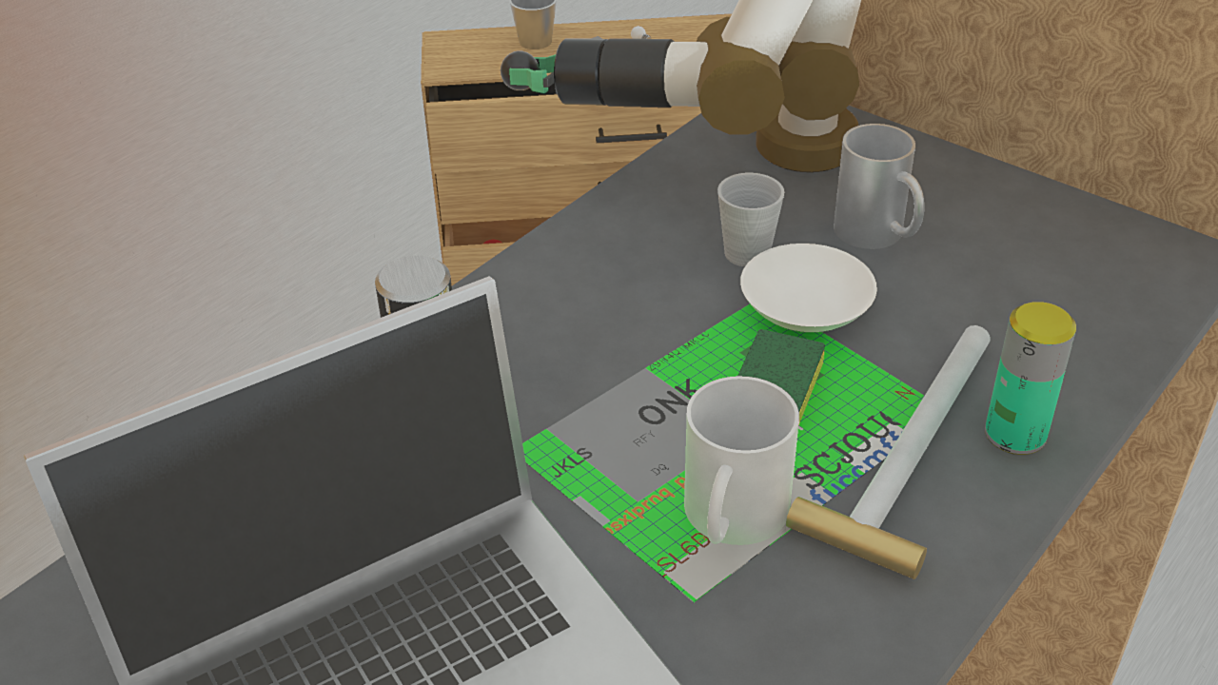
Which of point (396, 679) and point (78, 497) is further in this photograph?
point (396, 679)

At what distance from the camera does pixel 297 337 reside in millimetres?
2758

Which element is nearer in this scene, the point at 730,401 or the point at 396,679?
the point at 396,679

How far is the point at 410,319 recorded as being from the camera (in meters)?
0.994

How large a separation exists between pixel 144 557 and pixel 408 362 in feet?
0.760

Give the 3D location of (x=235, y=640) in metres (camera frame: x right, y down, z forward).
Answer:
(-0.282, 0.226, 1.026)

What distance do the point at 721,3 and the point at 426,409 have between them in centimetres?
303.4

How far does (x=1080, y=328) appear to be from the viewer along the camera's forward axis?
1.307 m

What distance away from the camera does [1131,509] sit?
167.5cm

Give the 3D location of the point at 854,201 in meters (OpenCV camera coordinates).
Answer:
(0.250, -0.144, 1.383)

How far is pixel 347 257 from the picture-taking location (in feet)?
9.721

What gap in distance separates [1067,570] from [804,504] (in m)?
0.848

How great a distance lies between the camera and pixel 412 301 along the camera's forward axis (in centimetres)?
116.6

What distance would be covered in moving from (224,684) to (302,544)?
114 mm

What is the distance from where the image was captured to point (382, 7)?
3876 mm

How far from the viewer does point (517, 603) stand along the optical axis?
104.7 centimetres

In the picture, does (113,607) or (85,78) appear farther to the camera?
(85,78)
